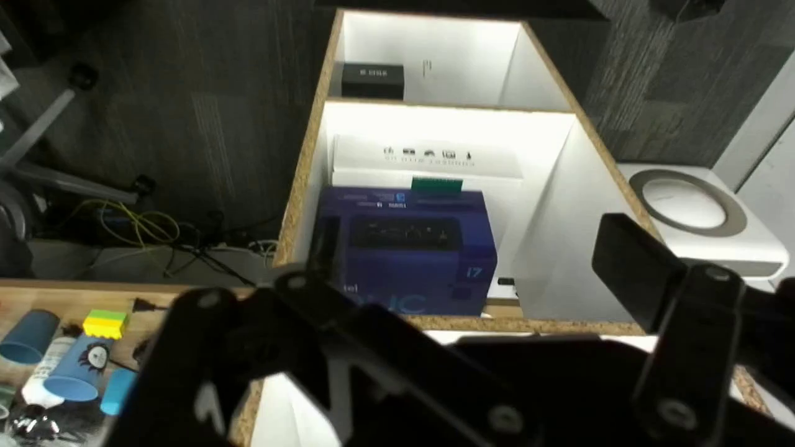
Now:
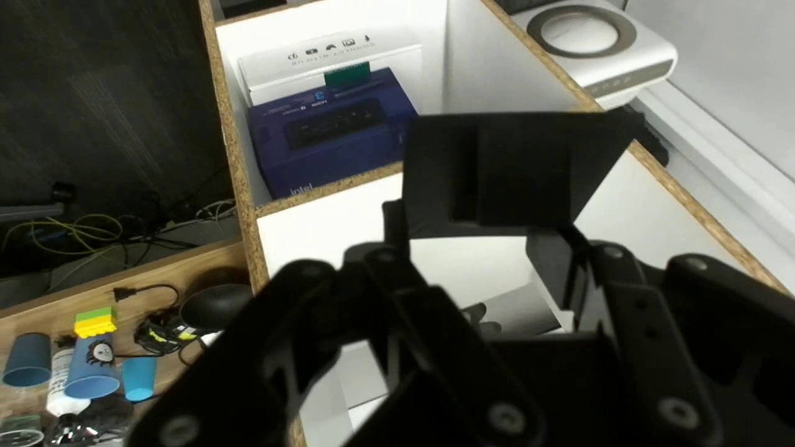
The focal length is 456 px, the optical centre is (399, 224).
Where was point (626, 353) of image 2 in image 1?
on the gripper
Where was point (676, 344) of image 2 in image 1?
on the gripper
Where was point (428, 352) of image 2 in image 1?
on the gripper
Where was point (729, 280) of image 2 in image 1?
on the gripper
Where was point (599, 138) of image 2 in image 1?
moved
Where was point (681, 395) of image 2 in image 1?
on the gripper
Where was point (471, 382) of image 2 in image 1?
on the gripper
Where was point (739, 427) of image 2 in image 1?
on the gripper
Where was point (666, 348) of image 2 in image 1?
on the gripper
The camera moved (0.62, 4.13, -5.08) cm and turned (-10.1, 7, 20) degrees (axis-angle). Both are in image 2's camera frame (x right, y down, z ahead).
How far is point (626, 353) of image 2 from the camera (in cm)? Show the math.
Same point in image 1: it moves with the camera, so can't triangulate
Depth by eye ~ 8.2 cm
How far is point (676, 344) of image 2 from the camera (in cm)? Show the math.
Same point in image 1: it moves with the camera, so can't triangulate
Depth by eye ~ 8.4 cm
